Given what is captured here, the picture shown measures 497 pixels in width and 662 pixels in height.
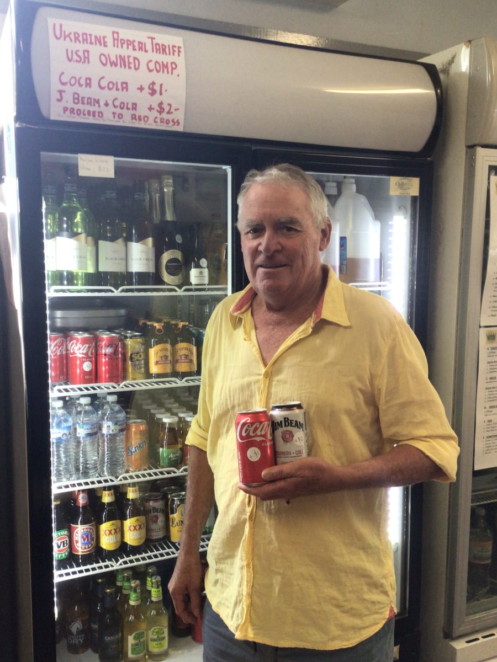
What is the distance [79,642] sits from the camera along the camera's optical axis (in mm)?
1982

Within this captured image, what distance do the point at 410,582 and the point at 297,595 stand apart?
1105 millimetres

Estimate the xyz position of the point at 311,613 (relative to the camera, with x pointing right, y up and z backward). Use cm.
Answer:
(14, -64, -126)

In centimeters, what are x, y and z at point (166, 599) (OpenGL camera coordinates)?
(-32, -105, -218)

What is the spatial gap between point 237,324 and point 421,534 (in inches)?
51.7

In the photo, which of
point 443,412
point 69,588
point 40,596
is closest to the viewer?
point 443,412

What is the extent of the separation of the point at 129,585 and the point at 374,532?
3.50 ft

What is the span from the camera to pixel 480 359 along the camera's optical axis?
2092mm

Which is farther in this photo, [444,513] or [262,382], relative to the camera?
[444,513]

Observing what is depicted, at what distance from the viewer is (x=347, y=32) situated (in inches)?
105

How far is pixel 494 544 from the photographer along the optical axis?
240 centimetres

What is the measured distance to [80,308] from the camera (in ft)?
6.80

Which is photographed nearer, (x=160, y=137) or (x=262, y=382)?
(x=262, y=382)

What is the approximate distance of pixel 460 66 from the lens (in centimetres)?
203

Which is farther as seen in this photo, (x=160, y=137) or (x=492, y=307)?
(x=492, y=307)

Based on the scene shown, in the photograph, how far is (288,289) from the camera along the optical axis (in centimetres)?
135

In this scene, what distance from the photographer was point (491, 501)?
229 centimetres

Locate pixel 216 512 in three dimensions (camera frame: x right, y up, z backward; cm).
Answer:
(-13, -71, -217)

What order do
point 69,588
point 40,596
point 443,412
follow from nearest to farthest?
point 443,412
point 40,596
point 69,588

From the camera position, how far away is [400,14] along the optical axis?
2736mm

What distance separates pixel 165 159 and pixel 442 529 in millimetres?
1702

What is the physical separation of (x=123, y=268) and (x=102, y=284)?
0.31 feet

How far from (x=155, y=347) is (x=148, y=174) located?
645 millimetres
